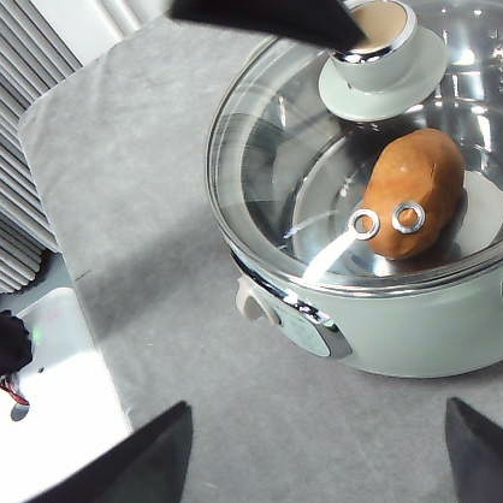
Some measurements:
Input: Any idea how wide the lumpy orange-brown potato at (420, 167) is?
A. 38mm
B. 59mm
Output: B
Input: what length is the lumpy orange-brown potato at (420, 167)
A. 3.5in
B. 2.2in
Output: A
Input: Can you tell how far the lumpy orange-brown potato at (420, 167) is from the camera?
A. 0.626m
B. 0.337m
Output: B
